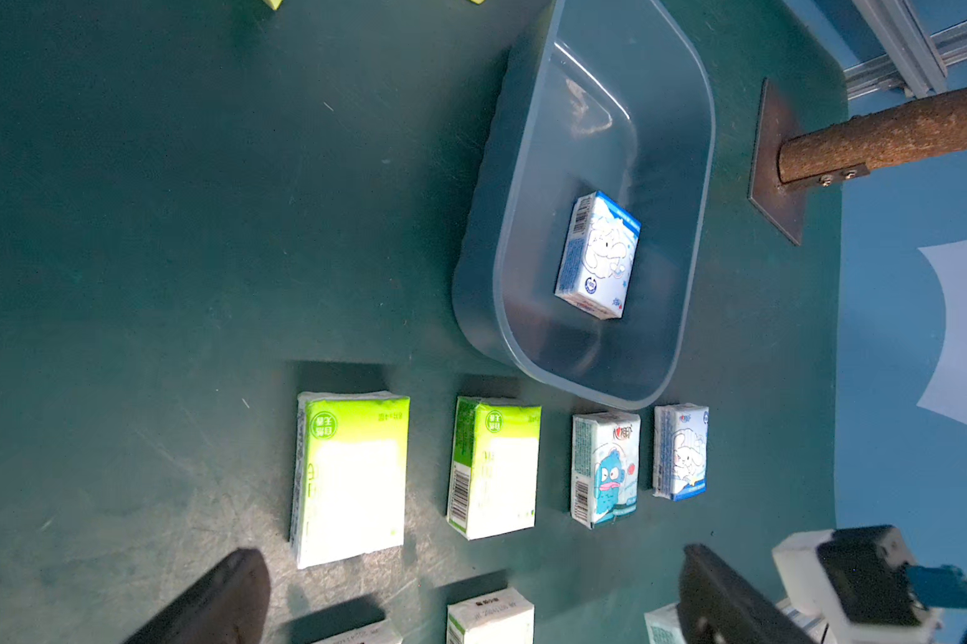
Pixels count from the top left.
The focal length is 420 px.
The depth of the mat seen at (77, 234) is 16.5 centimeters.
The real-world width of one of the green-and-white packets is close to 5.3 centimeters.
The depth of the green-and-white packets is 19.7 centimeters.
